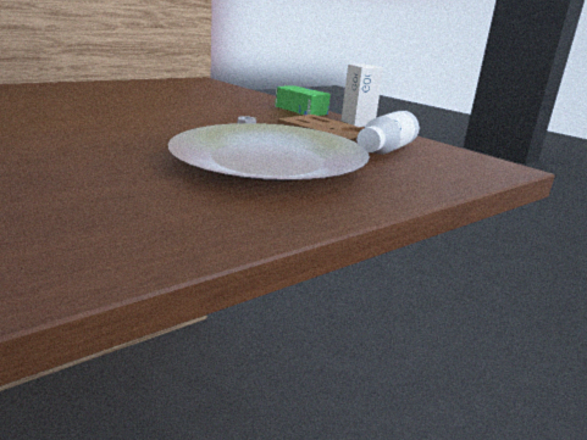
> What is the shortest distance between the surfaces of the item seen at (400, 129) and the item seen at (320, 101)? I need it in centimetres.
Around 16.5 cm
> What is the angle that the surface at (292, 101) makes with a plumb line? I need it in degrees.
Around 0°
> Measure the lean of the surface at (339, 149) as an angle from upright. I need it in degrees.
Around 74°
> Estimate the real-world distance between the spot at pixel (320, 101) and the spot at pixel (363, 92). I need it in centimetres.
Around 9.4 cm
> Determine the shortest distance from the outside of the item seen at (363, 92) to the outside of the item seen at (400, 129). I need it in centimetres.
Around 8.2 cm
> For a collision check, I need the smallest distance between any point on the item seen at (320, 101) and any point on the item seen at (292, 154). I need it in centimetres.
Around 16.1 cm
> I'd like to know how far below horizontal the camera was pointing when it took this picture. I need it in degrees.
Around 24°
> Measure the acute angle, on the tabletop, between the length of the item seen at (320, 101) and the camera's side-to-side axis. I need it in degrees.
Around 49°
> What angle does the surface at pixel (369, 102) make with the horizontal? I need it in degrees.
Around 90°
